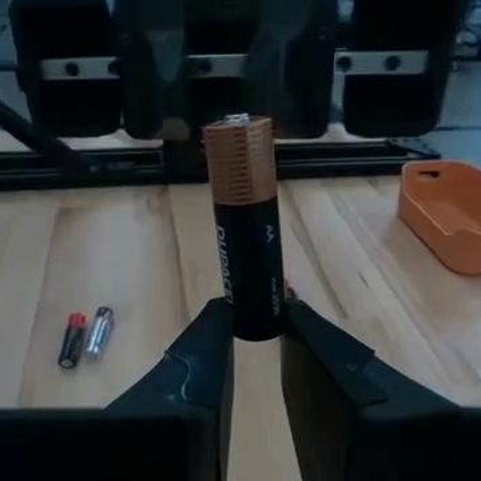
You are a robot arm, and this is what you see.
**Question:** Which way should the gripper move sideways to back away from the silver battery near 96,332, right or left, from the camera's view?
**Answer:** right

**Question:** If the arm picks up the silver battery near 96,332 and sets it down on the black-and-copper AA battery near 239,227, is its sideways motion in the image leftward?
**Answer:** no

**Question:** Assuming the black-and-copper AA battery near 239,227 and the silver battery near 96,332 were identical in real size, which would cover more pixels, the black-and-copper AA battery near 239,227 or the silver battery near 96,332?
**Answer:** the black-and-copper AA battery

